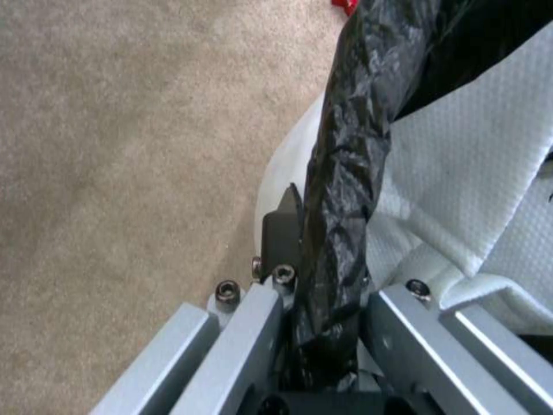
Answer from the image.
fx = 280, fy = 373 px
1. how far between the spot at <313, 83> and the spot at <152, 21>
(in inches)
Around 11.6 inches.
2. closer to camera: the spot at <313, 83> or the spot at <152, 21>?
The spot at <152, 21>.
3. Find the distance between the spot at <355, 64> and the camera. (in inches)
Around 3.2 inches.
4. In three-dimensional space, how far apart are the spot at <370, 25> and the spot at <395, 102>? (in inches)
Around 0.7 inches.
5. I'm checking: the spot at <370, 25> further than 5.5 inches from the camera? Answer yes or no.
No.
